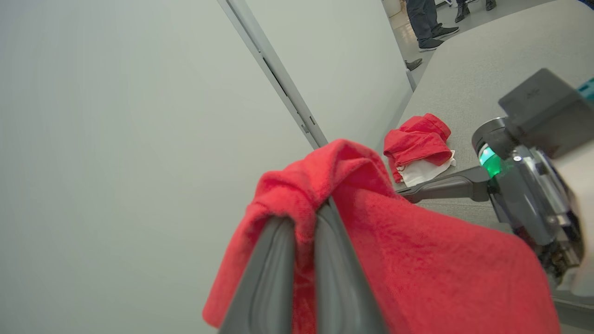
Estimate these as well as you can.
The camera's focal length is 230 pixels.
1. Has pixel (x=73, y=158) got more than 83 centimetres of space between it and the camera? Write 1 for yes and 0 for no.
0
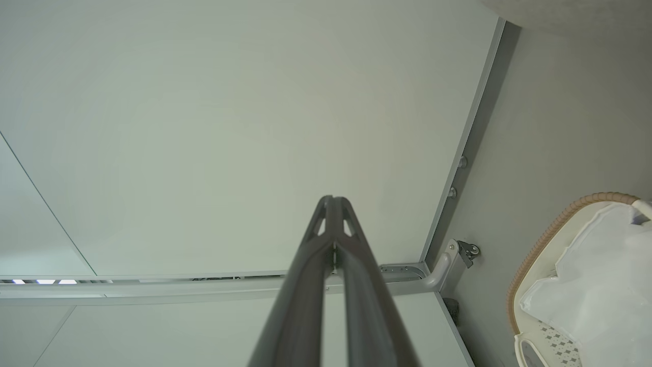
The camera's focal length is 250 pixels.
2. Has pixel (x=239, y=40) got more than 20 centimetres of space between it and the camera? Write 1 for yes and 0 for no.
1
